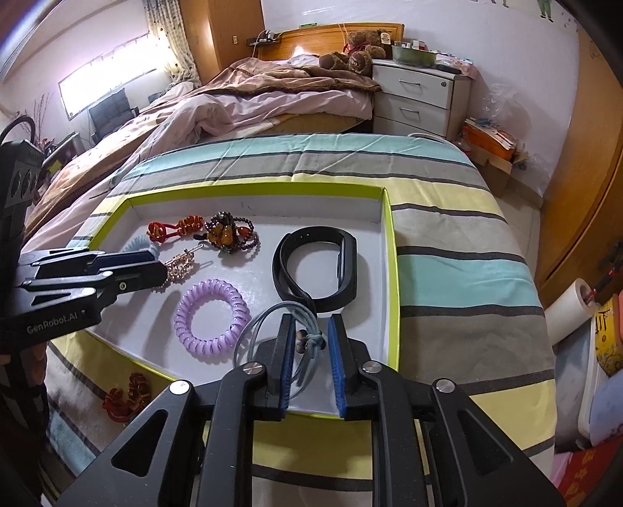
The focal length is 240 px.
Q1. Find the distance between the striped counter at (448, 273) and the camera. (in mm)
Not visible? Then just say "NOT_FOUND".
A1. 150

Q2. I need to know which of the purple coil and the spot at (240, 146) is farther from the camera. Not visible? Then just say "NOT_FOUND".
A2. spot at (240, 146)

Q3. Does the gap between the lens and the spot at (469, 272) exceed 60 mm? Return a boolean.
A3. true

